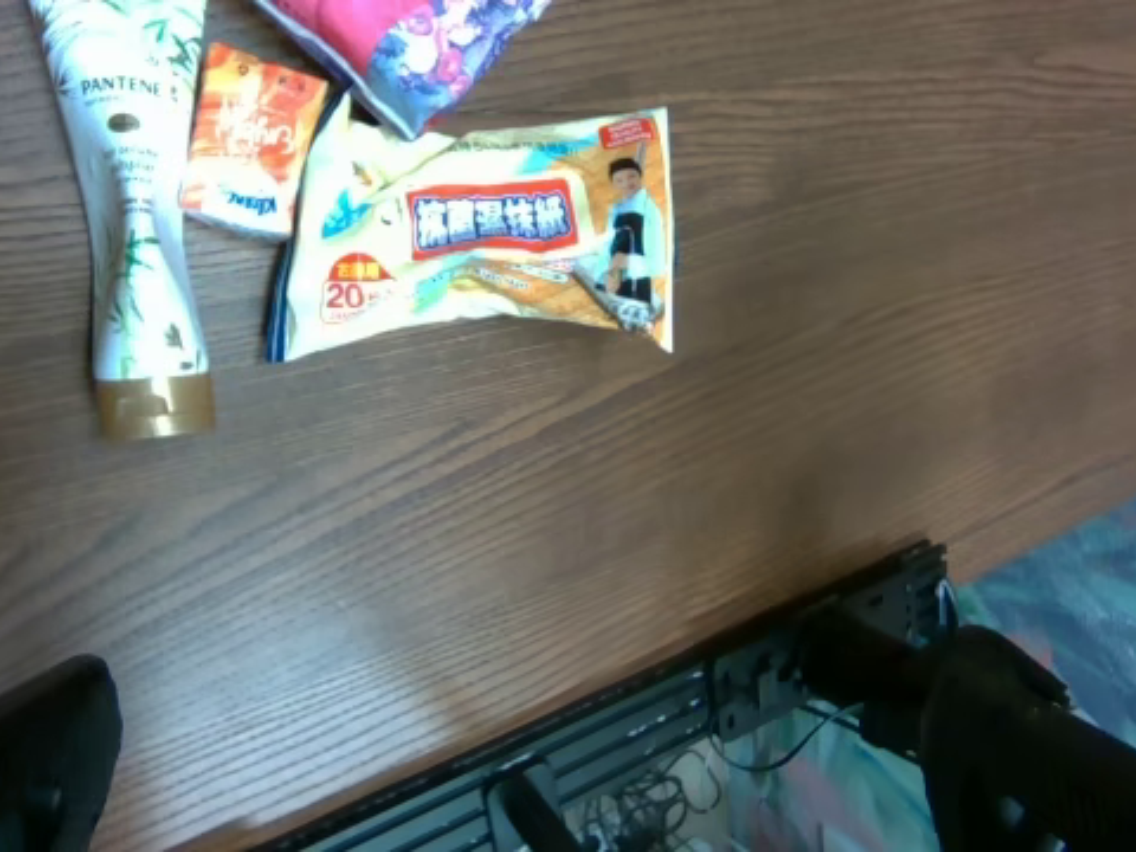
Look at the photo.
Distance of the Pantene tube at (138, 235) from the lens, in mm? About 308 mm
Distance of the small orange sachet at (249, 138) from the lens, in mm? About 344 mm
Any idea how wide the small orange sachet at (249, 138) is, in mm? About 49 mm
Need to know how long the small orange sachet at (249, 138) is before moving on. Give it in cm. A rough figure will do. About 8 cm
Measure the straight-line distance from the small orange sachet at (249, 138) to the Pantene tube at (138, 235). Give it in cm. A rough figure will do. About 7 cm
